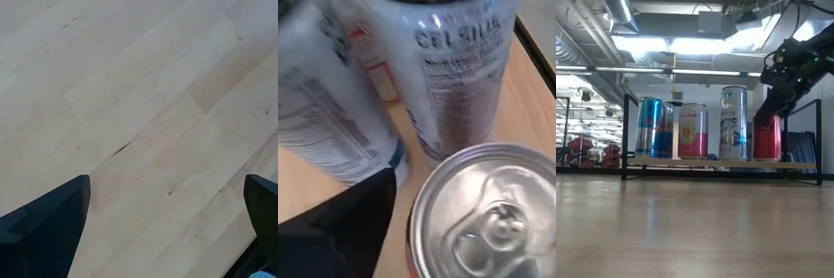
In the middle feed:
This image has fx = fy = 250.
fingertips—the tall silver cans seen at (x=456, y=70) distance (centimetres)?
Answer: It's 4.8 centimetres.
